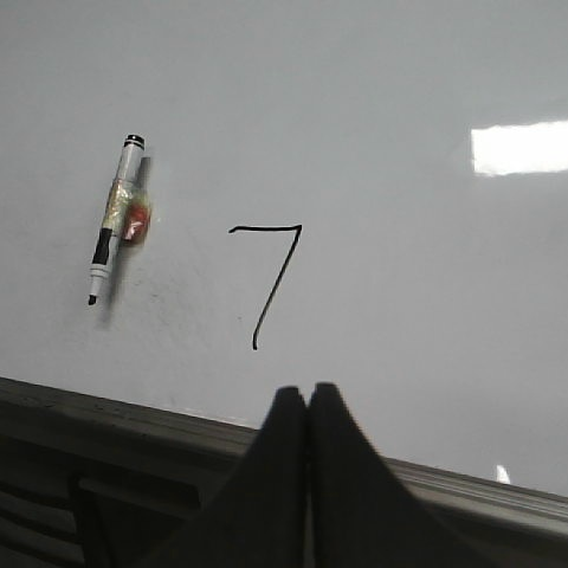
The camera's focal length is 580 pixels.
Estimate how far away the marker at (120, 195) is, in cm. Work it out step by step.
Real size ≈ 13.5 cm
Endpoints: (90, 304), (137, 136)
Apparent size = √((137 - 90)² + (304 - 136)²) = 174 px
Depth = focal length · real size / apparent size = 580 · 13.5 / 174 = 45.0 cm
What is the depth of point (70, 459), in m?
0.525
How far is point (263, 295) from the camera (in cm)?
39.0
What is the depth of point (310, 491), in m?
0.092
